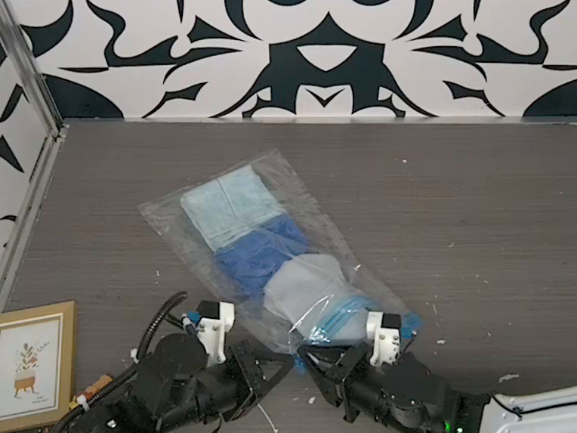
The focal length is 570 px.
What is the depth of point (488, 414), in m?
0.626
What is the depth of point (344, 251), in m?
1.019
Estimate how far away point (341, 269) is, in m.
0.952
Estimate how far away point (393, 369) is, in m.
0.643
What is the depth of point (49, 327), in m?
0.920
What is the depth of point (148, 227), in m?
1.032
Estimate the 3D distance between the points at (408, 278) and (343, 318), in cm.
24.7
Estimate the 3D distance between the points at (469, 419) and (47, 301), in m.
0.685
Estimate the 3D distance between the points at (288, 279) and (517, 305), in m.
0.393
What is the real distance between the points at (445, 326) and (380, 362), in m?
0.242
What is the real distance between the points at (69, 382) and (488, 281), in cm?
69.8
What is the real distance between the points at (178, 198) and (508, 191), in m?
0.638
